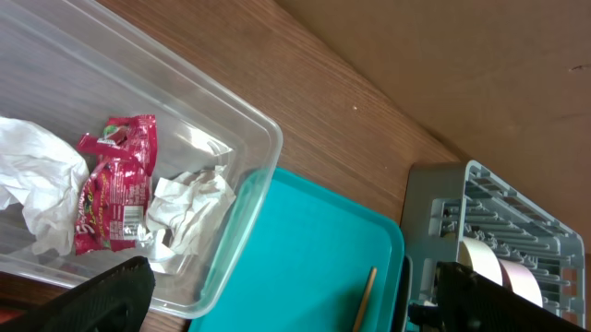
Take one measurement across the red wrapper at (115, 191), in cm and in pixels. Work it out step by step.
Actual size ≈ 12.5 cm
Endpoints: (114, 251), (118, 118)
Size in the image = sqrt((118 - 114)^2 + (251 - 118)^2) = 133 px
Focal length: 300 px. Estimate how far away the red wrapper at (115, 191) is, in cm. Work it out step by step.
Depth = focal length * actual size / size in the image = 300 * 12.5 / 133 = 28.2 cm
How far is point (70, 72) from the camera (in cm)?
29.3
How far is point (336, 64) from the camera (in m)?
0.484
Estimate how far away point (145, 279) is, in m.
0.091
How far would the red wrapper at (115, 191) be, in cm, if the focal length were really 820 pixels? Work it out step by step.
Depth = focal length * actual size / size in the image = 820 * 12.5 / 133 = 77.1 cm
